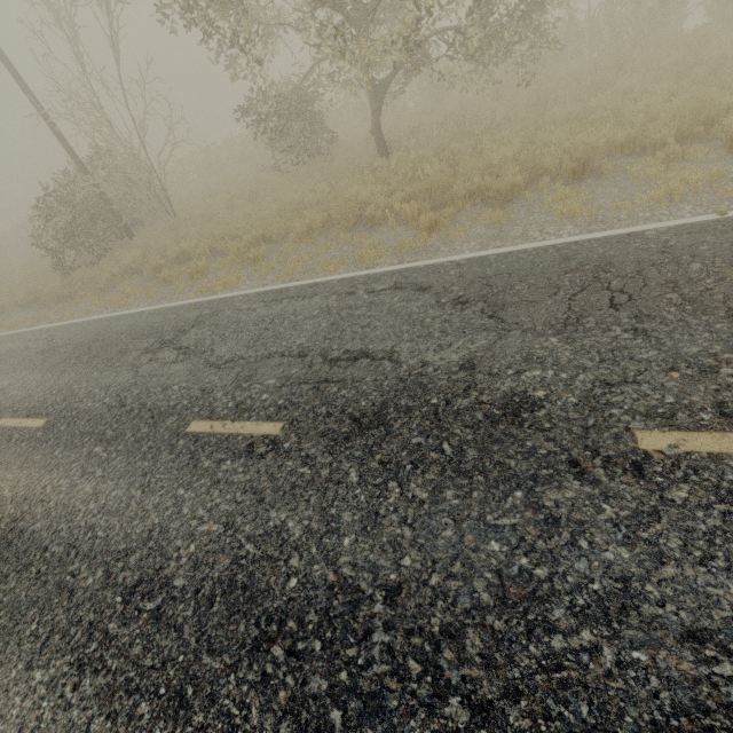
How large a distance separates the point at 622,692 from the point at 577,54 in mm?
18208

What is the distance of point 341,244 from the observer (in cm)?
852

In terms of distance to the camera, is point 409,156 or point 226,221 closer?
point 409,156

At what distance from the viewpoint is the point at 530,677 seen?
2.18 m

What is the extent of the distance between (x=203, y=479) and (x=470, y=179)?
781 cm

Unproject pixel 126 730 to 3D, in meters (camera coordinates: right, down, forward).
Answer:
(-1.76, 2.67, 2.69)

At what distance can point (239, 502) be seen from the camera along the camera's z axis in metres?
3.77

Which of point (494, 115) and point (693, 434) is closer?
point (693, 434)

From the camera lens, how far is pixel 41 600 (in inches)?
147

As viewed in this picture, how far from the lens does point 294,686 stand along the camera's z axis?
2531mm

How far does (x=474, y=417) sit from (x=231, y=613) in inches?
107

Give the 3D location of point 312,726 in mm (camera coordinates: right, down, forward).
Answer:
(-350, 2315, 2355)

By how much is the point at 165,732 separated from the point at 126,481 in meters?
2.77

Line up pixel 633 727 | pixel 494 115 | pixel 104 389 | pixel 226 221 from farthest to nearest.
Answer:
pixel 226 221 → pixel 494 115 → pixel 104 389 → pixel 633 727

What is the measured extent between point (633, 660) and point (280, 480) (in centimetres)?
301

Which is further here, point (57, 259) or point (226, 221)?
point (57, 259)

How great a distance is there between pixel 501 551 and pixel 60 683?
3829 mm

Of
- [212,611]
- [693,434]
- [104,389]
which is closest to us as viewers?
[693,434]

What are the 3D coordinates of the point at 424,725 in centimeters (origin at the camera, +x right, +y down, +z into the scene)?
(35, 214, 219)

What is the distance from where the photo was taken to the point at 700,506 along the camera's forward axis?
248cm

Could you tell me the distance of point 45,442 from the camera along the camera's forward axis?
231 inches

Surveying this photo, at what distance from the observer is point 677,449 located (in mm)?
2781

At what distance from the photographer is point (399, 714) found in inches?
88.9
